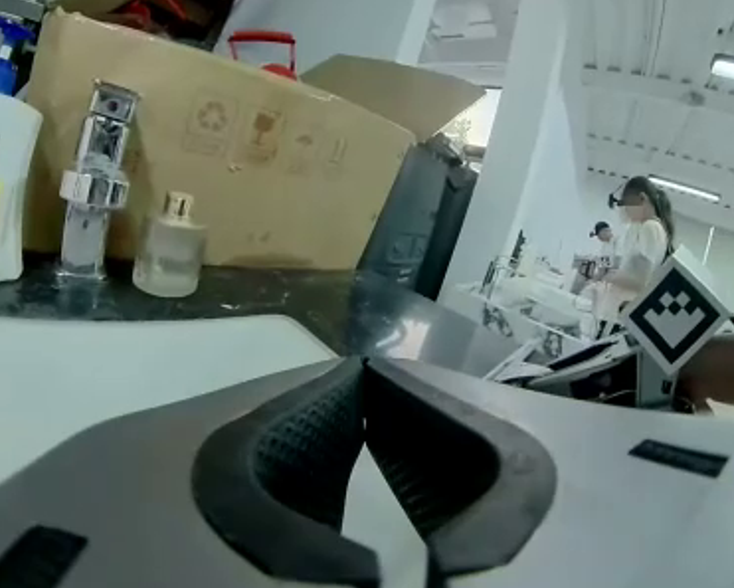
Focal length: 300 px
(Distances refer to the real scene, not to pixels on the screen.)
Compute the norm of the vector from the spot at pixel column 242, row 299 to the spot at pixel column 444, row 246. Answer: approximately 150.9 centimeters
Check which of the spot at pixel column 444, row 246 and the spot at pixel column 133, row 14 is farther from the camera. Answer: the spot at pixel column 444, row 246
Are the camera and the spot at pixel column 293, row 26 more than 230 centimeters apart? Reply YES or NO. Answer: NO
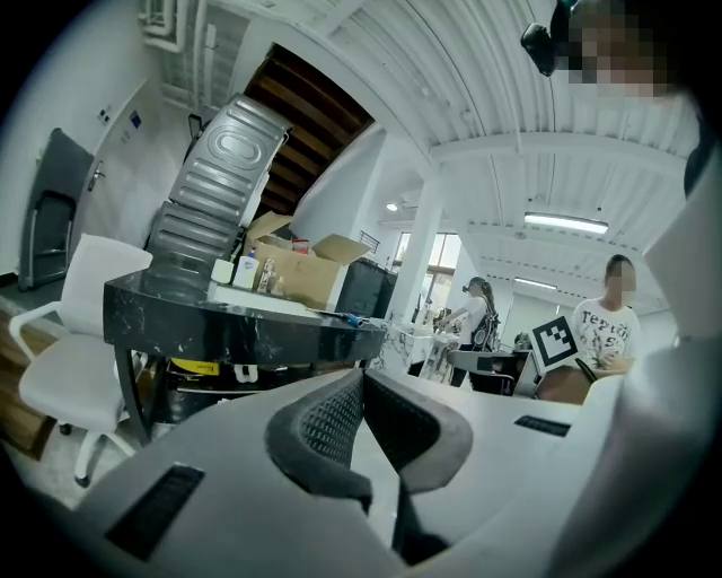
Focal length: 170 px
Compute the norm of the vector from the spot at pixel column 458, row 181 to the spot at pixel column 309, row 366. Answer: approximately 312.7 centimeters
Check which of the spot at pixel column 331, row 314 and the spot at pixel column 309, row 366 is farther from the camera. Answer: the spot at pixel column 309, row 366
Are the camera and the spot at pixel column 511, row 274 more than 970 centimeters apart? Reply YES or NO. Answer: NO
